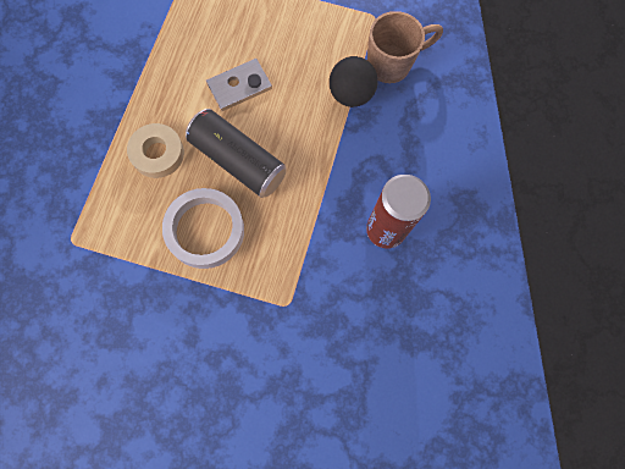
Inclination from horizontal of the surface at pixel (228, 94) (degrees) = 0
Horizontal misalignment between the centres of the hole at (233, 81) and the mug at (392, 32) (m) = 0.23
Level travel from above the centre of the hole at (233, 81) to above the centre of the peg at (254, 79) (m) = 0.03
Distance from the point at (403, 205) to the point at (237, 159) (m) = 0.22
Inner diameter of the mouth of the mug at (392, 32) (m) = 0.07
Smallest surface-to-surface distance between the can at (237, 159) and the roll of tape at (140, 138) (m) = 0.01
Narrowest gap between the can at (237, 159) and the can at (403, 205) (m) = 0.12
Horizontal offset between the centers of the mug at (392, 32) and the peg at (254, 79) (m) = 0.20
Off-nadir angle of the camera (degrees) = 15
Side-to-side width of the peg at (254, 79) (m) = 0.02
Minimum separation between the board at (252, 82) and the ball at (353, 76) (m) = 0.08
